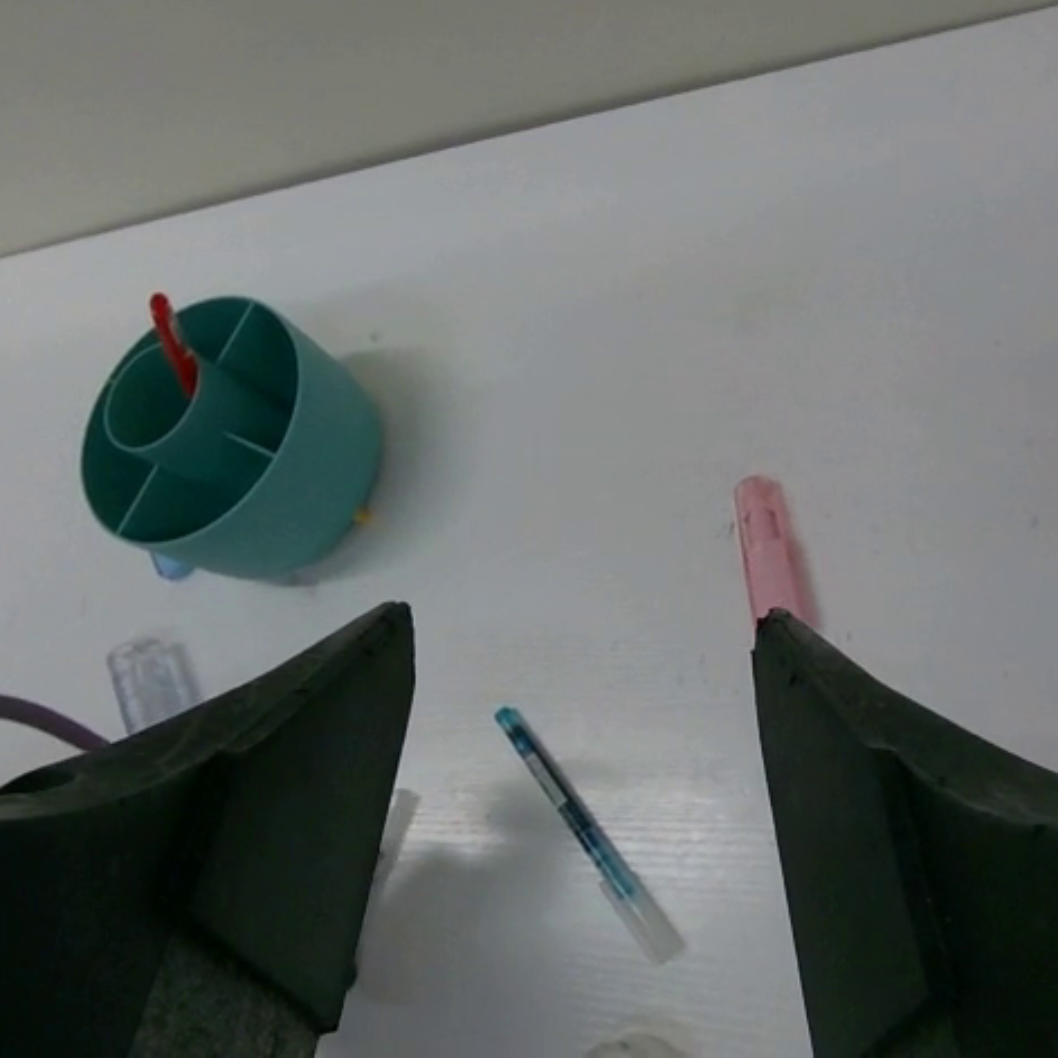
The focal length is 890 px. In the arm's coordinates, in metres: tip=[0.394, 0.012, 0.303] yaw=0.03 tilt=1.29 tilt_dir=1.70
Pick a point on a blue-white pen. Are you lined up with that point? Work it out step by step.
Blue-white pen: at (623, 888)
Where the gripper would land if lowered straight down: (819, 786)
Gap right in the image: about -0.093 m
Gap up in the image: about -0.043 m
Image right, in the arm's axes = (cos(yaw), sin(yaw)) = (cos(0.03), sin(0.03)) = (1.000, 0.030)
Image up, in the arm's axes = (-sin(yaw), cos(yaw)) = (-0.030, 1.000)
Move = gap right * image right + gap up * image up = -0.093 * (1.000, 0.030) + (-0.043) * (-0.030, 1.000) = (-0.092, -0.046) m
New position = tip + move = (0.394, 0.012) + (-0.092, -0.046) = (0.302, -0.034) m
Distance to move = sqrt((-0.092)^2 + (-0.046)^2) = 0.103 m
Lined up (within 0.02 m)? 0.103 >= 0.02, so no
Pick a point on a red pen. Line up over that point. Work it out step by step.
Red pen: at (169, 329)
Where the gripper would land if lowered straight down: (819, 786)
Gap right in the image: about -0.279 m
Gap up in the image: about 0.211 m
Image right, in the arm's axes = (cos(yaw), sin(yaw)) = (cos(0.03), sin(0.03)) = (1.000, 0.030)
Image up, in the arm's axes = (-sin(yaw), cos(yaw)) = (-0.030, 1.000)
Move = gap right * image right + gap up * image up = -0.279 * (1.000, 0.030) + 0.211 * (-0.030, 1.000) = (-0.285, 0.203) m
New position = tip + move = (0.394, 0.012) + (-0.285, 0.203) = (0.109, 0.215) m
Distance to move = sqrt((-0.285)^2 + 0.203^2) = 0.350 m
Lined up to begin with (within 0.02 m)? 0.350 >= 0.02, so no
